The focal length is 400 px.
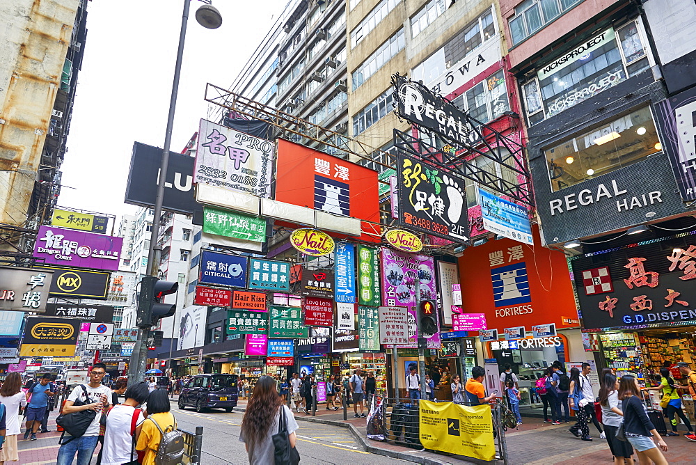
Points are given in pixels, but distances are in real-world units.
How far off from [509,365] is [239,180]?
44.9 feet

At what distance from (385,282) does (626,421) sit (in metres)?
11.2

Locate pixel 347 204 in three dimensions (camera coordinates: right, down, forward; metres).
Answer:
(-0.02, -1.31, 18.67)

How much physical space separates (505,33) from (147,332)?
1733 cm

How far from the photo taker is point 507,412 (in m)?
9.77

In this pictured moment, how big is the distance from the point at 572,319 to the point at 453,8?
1572 cm

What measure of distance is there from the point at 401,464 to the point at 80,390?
240 inches

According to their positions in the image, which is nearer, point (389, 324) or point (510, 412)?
point (510, 412)

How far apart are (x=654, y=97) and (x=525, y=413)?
11606 mm

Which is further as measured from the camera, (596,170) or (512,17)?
(512,17)

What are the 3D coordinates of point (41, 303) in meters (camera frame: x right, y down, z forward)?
(-16.71, 3.85, 21.81)

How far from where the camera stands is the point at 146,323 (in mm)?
7301

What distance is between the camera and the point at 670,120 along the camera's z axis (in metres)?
11.4

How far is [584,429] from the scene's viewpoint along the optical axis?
32.2 feet

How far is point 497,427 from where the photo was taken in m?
7.65

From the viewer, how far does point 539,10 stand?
15.6 metres

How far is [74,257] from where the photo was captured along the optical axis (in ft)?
77.3

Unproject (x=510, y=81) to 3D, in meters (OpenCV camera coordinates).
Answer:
(6.65, -6.19, 16.38)

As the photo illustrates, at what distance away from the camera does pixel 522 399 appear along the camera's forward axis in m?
16.0

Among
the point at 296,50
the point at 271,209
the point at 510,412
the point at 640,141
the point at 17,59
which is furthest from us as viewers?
the point at 296,50

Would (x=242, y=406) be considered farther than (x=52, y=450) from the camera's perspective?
Yes

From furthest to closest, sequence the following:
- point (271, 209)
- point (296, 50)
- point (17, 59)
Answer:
point (296, 50)
point (17, 59)
point (271, 209)

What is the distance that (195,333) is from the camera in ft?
146
